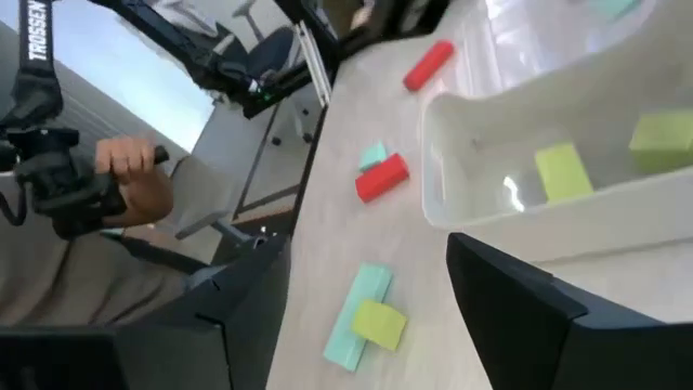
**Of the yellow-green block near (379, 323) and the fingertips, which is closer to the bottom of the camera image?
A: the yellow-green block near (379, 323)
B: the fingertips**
A

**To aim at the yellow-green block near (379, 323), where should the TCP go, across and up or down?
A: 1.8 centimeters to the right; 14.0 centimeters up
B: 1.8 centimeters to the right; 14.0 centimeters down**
B

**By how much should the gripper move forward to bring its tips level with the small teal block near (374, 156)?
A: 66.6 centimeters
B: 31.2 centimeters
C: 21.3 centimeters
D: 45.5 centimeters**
B

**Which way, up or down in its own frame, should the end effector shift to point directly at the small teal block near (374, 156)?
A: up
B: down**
B

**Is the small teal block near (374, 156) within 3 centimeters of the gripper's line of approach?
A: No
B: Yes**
A

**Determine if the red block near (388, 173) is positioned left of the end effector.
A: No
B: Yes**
A

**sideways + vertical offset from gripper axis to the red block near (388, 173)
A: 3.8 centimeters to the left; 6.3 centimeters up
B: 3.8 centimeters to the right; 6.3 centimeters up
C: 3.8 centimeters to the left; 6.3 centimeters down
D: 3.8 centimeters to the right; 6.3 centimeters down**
D

